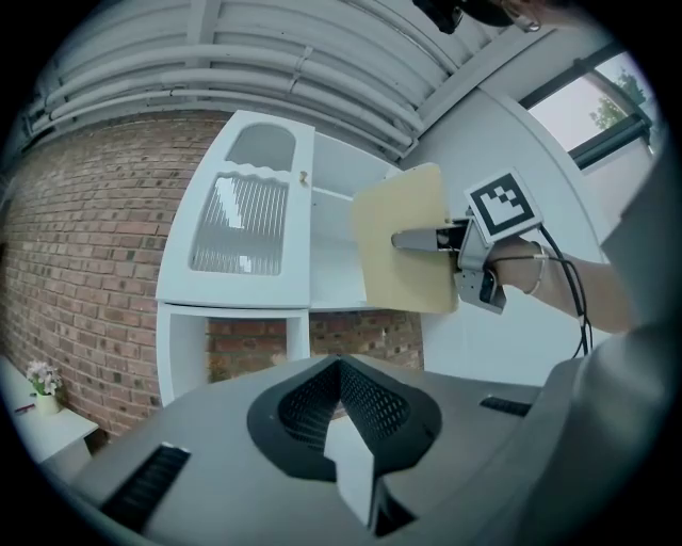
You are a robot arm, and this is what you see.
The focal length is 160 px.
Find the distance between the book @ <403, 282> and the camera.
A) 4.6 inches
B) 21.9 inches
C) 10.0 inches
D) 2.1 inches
C) 10.0 inches

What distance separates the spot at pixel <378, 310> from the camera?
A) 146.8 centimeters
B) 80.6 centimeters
B) 80.6 centimeters

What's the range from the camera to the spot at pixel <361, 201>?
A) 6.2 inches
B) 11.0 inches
B) 11.0 inches

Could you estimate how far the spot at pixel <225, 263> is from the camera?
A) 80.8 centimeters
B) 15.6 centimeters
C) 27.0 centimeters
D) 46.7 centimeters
C) 27.0 centimeters

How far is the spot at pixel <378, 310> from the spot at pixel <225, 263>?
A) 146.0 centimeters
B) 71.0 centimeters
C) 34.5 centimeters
B) 71.0 centimeters

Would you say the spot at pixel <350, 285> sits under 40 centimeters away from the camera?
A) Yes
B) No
B) No

